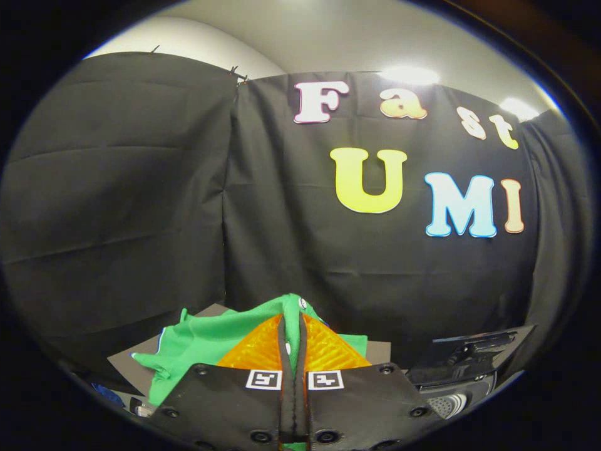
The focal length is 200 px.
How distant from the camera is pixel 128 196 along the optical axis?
50.1 cm

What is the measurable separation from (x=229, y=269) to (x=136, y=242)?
0.453 meters

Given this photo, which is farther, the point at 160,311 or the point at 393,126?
the point at 393,126

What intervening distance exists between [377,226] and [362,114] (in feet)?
2.003

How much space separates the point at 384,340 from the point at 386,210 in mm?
707

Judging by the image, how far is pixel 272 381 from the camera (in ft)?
0.180

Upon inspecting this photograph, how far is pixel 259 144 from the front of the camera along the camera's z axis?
2.760 ft

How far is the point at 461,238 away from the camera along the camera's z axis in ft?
2.235

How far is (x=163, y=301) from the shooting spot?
0.626 m

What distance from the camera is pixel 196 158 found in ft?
2.345

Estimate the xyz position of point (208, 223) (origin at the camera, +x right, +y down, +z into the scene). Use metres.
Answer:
(-0.384, -0.011, 0.795)

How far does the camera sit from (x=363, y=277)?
0.807 meters

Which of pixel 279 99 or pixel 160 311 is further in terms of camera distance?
pixel 279 99

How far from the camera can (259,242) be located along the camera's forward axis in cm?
87.8

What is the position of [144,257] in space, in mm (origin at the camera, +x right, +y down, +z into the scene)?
(-560, 126, 574)

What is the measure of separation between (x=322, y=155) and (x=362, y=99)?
433mm

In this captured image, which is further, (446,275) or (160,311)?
(446,275)
